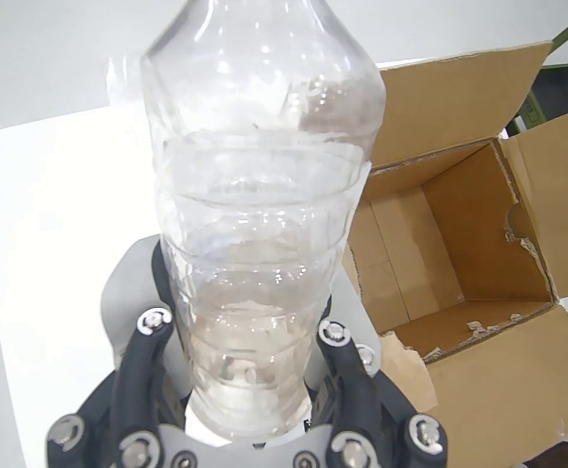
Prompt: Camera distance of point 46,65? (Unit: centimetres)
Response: Approximately 108 centimetres.

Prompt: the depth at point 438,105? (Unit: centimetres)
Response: Approximately 33 centimetres.

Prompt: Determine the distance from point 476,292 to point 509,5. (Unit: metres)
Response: Approximately 2.19 metres.

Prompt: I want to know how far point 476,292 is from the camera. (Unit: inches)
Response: Approximately 20 inches.

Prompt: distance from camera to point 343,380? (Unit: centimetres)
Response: Approximately 8 centimetres.

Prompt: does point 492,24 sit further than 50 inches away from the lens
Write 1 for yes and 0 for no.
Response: 1

